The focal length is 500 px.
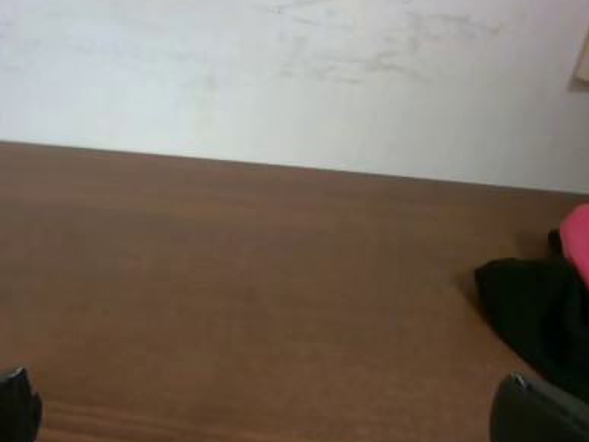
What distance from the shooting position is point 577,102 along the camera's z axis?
602mm

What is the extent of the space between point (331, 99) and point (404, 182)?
0.447 feet

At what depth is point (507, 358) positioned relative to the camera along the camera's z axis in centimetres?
36.7

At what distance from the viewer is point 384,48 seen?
0.57 meters

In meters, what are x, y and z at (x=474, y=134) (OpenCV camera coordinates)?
(0.220, -0.106, 0.619)

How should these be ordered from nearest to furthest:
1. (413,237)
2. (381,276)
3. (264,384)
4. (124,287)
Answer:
(264,384) → (124,287) → (381,276) → (413,237)

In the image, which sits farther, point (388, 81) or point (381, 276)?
point (388, 81)

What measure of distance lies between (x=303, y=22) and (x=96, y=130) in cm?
28.6

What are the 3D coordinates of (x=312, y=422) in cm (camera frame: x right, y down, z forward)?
(1.1, 12.1, 29.8)

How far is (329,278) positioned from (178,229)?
0.15 metres

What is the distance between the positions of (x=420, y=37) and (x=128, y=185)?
0.37 meters

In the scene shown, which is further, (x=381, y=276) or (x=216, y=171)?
(x=216, y=171)

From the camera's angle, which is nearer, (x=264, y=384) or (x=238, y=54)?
(x=264, y=384)

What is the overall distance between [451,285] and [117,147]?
43.1 centimetres

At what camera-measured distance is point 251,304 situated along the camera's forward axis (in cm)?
38.7

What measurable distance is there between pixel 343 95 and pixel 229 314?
32.9 centimetres

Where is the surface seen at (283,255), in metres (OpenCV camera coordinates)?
(-0.010, 0.031, 0.452)

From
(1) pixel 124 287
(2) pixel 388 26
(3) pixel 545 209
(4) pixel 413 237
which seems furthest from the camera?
(3) pixel 545 209

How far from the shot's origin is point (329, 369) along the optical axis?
0.34 m

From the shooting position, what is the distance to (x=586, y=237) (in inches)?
17.22

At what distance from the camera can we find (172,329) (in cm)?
35.3

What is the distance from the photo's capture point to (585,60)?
57.3cm

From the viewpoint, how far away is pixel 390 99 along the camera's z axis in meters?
0.60
